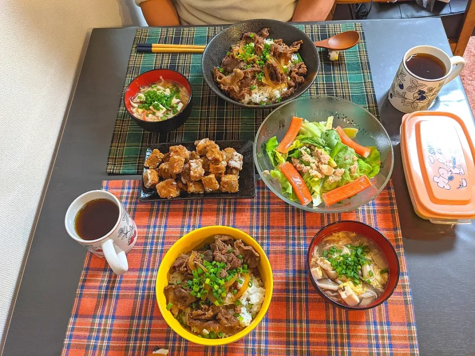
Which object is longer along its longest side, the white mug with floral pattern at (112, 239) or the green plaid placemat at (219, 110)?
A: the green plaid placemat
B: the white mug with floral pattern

A

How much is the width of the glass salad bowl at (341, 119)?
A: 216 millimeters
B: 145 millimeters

A

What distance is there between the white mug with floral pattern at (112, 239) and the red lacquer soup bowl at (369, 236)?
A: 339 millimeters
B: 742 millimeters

A

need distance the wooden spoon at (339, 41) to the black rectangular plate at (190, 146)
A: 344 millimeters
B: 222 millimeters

A

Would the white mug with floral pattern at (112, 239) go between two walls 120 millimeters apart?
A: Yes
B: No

A

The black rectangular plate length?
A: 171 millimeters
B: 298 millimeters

A

